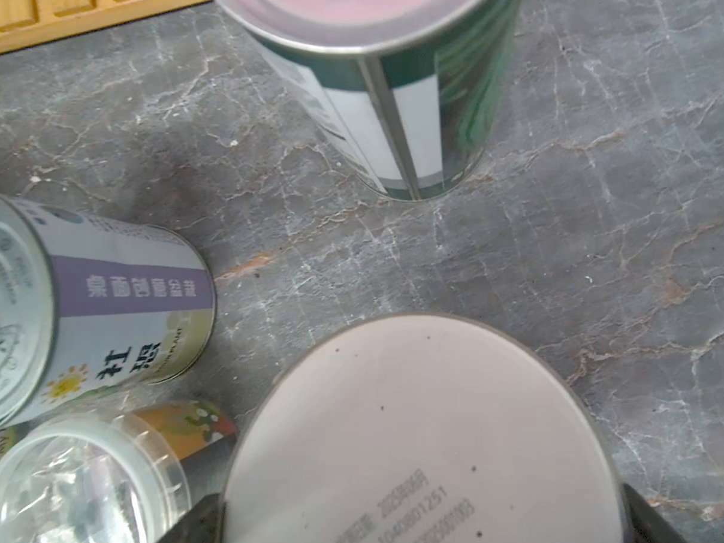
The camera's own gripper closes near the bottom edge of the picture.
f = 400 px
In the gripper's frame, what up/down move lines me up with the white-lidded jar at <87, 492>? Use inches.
Down 1.3 inches.

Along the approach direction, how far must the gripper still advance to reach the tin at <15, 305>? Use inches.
1.8 inches.

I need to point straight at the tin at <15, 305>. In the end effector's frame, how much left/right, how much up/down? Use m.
Left 0.124 metres, up 0.030 metres.

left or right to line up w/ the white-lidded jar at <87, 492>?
Left.

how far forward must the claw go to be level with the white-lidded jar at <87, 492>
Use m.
0.033 metres.

